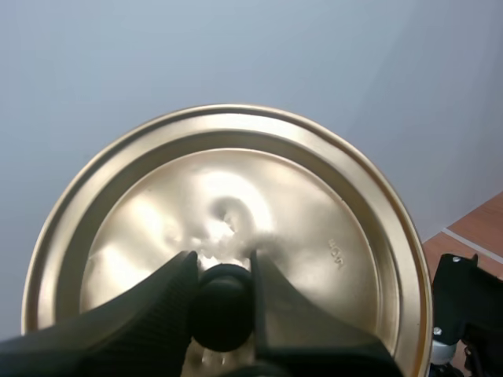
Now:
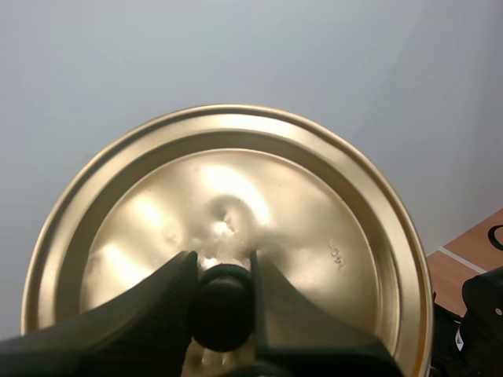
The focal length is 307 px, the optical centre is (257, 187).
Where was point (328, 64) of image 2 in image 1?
[331, 32]
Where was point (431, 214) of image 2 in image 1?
[436, 194]
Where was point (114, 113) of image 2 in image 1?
[95, 88]
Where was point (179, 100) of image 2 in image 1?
[168, 72]
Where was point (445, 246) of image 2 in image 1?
[449, 227]
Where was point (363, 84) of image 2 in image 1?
[368, 55]
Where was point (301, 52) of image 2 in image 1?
[302, 18]
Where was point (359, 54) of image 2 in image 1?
[365, 21]
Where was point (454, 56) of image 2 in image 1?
[467, 23]
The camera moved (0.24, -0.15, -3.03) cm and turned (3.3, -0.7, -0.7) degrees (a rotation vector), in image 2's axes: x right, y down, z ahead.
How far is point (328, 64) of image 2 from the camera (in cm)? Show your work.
Same point in image 1: (331, 32)
Lens distortion: small
Without the rotation = (331, 32) rotated by (-3.3, 0.7, 0.7) degrees = (335, 54)
Disparity in y = 54 - 64 = -10 px
Pixels from centre = 54 - 187 = -133 px
Depth = (focal length * move down - pixels from centre * move ahead) / disparity = (307 * (-0.15) - (-133) * (-3.03)) / (-10) = (-46.05 - 402.99) / (-10) = -449.04 / (-10) = 44.9 cm
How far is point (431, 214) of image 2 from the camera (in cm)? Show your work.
Same point in image 1: (436, 194)
Lens distortion: small
Without the rotation = (436, 194) rotated by (-3.3, 0.7, 0.7) degrees = (441, 214)
Disparity in x = 441 - 431 = 10 px
Pixels from centre = 441 - 257 = 184 px
Depth = (focal length * move right - pixels from centre * move ahead) / disparity = (307 * 0.24 - 184 * (-3.03)) / 10 = (73.68 - (-557.52)) / 10 = 631.2 / 10 = 63.1 cm
